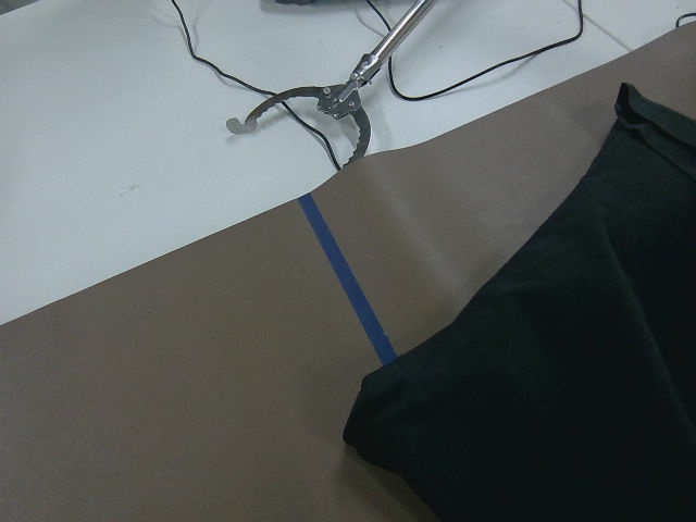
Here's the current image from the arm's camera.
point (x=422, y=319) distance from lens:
30.7 cm.
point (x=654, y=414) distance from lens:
24.7 cm.
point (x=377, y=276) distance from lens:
32.7 cm.
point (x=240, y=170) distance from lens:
53.7 cm.
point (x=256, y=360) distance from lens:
30.9 cm.
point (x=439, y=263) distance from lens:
32.6 cm.
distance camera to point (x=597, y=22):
58.5 cm.
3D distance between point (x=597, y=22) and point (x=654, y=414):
50.9 cm.
